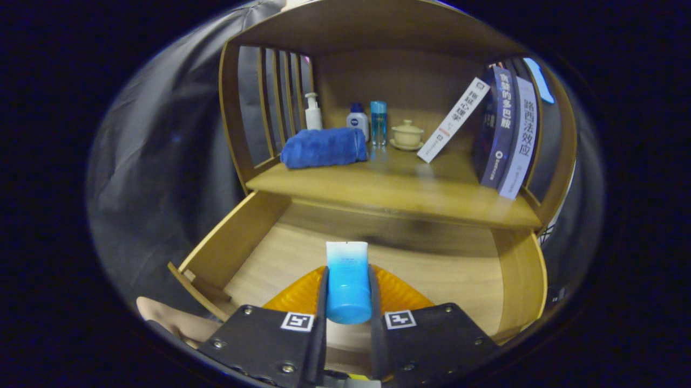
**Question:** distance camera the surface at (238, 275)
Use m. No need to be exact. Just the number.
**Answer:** 0.26

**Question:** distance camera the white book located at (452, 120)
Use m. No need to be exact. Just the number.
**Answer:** 0.25

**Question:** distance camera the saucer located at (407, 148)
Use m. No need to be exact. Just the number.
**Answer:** 0.38

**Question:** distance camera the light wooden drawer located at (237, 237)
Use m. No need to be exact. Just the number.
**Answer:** 0.27

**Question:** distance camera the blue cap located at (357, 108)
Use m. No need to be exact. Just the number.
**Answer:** 0.41

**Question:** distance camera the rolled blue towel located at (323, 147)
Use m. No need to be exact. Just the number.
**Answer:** 0.30

